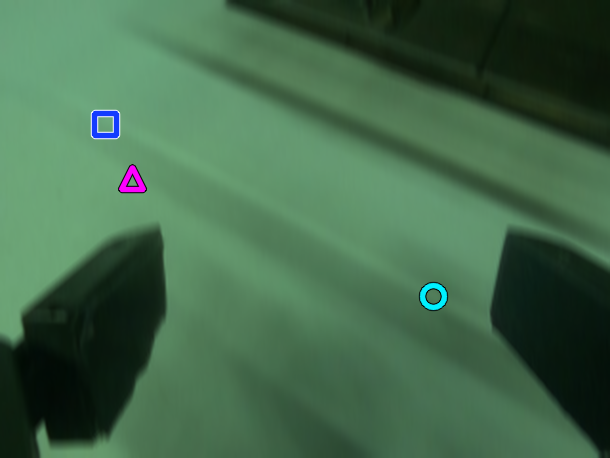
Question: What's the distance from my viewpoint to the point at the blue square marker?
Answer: 181 mm.

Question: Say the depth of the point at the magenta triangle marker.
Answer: 165 mm.

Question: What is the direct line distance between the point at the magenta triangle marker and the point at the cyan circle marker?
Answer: 124 mm.

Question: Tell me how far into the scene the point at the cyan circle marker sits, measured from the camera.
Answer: 141 mm.

